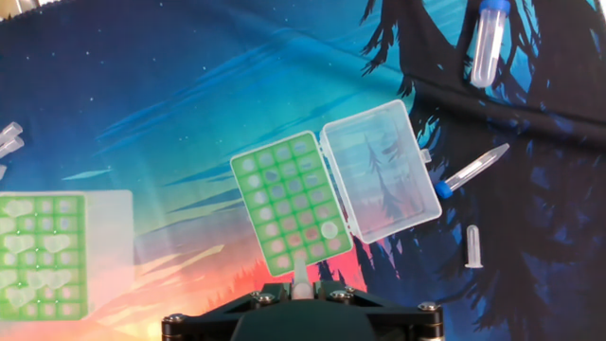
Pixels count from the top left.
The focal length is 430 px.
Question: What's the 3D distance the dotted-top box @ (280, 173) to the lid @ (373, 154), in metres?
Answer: 0.175m

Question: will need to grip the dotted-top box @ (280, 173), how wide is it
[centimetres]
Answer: 8.5cm

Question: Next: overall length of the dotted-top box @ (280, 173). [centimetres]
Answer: 12.1cm

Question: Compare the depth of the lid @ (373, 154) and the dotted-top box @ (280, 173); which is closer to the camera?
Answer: the dotted-top box

